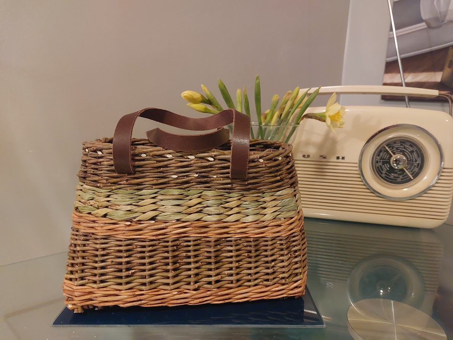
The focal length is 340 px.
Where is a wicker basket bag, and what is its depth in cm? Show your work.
Location: (184, 217)
Opposite edges: (72, 230), (300, 206)
Span in pixels = sqrt((300 - 72)**2 + (230 - 206)**2) = 229 px
True span ~ 26.6 cm
Distance = focal length * true span / span in pixels = 340 * 26.6 / 229 = 39.5 cm
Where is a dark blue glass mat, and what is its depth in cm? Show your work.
Location: (206, 315)
Opposite edges: (57, 317), (317, 313)
Span in pixels = sqrt((317 - 57)**2 + (317 - 313)**2) = 260 px
True span ~ 30.8 cm
Distance = focal length * true span / span in pixels = 340 * 30.8 / 260 = 40.3 cm
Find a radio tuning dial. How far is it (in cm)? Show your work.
Location: (400, 162)
Opposite edges: (359, 172), (441, 151)
Span in pixels = sqrt((441 - 359)**2 + (172 - 151)**2) = 85 px
True span ~ 15.0 cm
Distance = focal length * true span / span in pixels = 340 * 15.0 / 85 = 60.0 cm
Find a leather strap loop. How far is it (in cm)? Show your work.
Location: (186, 139)
Opposite edges: (114, 136), (249, 136)
Span in pixels = 249 - 114 = 135 px
True span ~ 16.1 cm
Distance = focal length * true span / span in pixels = 340 * 16.1 / 135 = 40.5 cm
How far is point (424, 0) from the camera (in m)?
0.720
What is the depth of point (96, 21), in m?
0.546
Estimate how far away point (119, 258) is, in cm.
38.7
